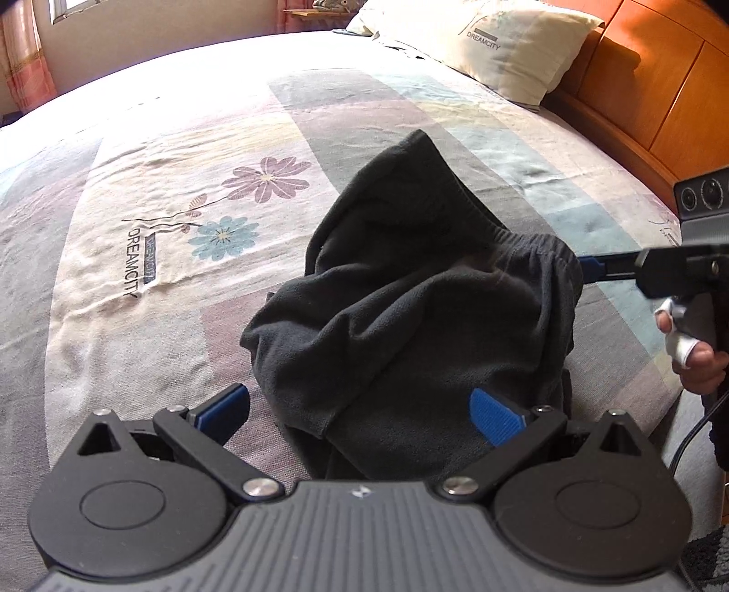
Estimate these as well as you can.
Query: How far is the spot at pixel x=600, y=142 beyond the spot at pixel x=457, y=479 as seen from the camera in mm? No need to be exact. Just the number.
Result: 575
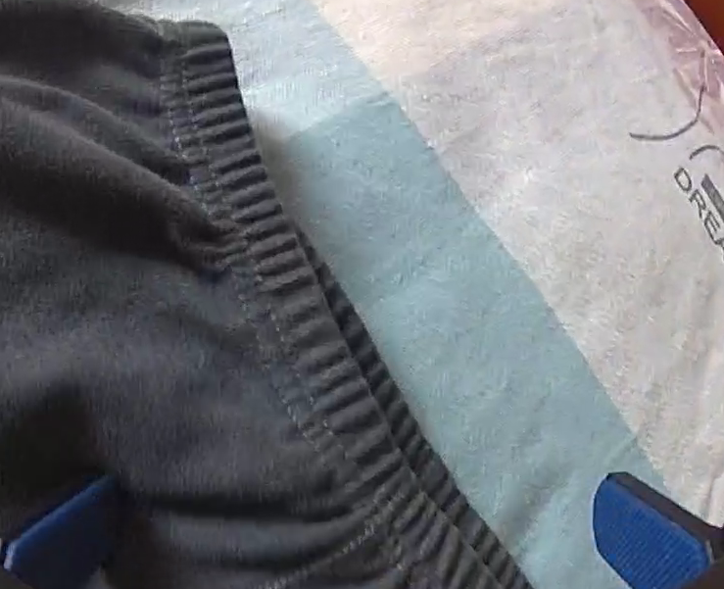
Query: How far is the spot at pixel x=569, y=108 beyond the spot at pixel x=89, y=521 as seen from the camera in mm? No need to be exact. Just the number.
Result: 174
